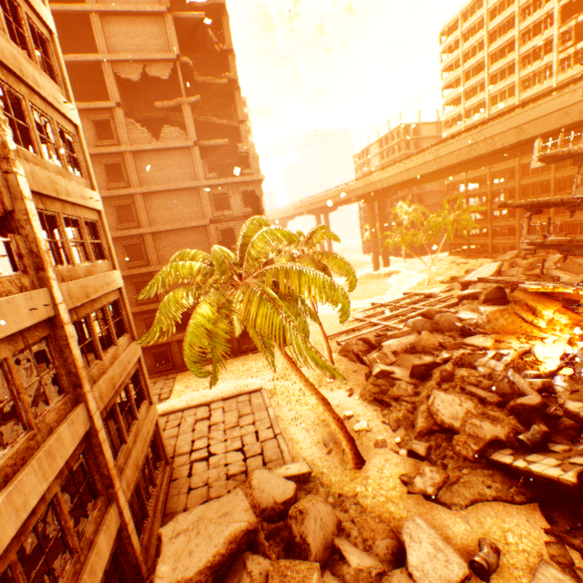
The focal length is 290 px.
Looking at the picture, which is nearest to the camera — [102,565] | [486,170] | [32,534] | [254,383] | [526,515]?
[102,565]

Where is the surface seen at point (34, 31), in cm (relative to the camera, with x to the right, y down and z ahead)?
(-872, -882, 988)

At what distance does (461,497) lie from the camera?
9984 millimetres

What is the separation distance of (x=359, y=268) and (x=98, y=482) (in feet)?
242

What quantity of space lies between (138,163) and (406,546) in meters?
27.4

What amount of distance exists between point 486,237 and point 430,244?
2142cm

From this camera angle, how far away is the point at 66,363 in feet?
23.6

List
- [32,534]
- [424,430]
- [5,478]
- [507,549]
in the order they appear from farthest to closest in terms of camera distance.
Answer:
[424,430] > [507,549] > [32,534] > [5,478]

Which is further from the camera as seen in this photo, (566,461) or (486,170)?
(486,170)

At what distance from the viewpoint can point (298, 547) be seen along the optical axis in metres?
7.99

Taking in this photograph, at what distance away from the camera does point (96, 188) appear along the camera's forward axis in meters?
11.1

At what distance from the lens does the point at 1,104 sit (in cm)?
638

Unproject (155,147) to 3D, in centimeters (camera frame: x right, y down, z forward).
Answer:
(-1063, -1127, 2275)

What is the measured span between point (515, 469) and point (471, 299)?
64.9ft

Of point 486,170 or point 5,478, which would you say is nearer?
point 5,478

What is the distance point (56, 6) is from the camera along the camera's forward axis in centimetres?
2003

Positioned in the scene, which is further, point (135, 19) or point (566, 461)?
point (135, 19)

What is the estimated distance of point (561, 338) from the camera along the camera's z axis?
18844 millimetres

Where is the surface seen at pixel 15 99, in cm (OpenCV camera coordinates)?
(-957, -663, 1009)

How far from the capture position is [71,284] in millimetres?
7941

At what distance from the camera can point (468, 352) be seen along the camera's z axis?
18.5 m

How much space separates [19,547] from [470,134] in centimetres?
4638

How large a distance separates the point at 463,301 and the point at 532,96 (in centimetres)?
3748
